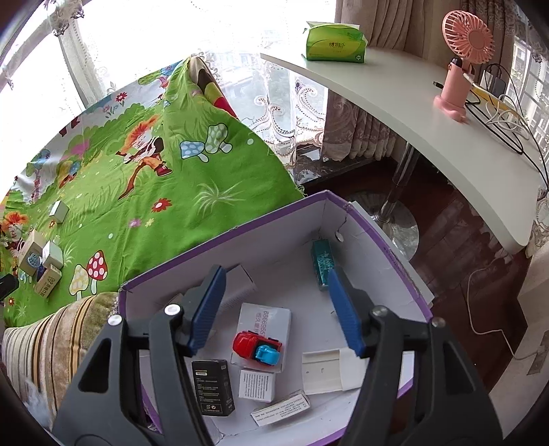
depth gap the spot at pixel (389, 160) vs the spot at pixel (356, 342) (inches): 40.7
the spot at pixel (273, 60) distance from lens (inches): 16.3
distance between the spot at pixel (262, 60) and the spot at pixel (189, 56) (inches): 10.4
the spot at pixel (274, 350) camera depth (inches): 7.7
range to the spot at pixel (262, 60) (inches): 22.0
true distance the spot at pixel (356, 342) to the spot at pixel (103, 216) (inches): 16.1
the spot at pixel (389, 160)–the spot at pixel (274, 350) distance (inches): 47.7
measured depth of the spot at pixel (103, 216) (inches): 11.1
